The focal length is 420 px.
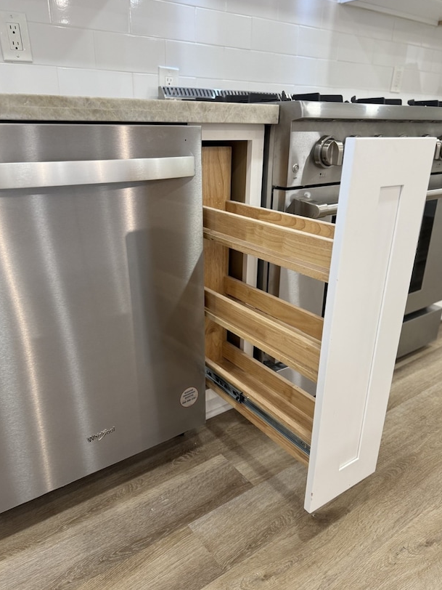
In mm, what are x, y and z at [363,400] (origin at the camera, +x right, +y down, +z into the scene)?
(295, 219, 857)

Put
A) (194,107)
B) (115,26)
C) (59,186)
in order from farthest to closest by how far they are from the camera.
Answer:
(115,26)
(194,107)
(59,186)

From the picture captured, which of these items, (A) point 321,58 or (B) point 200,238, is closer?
(B) point 200,238

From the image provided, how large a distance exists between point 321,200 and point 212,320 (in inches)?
17.2

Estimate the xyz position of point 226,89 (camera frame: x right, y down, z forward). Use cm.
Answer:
(2, -77, 158)

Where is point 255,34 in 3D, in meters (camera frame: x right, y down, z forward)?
(0.13, -0.99, 1.59)

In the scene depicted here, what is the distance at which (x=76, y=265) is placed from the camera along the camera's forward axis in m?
0.81

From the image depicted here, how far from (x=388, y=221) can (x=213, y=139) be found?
46cm

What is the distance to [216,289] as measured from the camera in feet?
3.89

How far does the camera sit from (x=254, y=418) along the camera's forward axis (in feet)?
3.28

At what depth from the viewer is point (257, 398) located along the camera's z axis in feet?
3.18

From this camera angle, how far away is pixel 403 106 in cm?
123

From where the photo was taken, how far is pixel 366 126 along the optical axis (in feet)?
3.81

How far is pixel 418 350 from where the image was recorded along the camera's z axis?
1.71 m

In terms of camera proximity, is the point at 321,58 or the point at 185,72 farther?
the point at 321,58

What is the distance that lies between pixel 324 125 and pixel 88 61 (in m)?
0.77

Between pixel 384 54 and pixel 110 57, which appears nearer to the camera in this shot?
pixel 110 57

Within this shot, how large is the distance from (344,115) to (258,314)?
0.57 meters

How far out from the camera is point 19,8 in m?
1.16

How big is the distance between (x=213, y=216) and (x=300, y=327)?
0.33m

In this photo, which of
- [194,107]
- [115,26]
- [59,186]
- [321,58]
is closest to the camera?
[59,186]

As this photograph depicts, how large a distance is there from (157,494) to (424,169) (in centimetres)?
94

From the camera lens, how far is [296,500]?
1019 millimetres
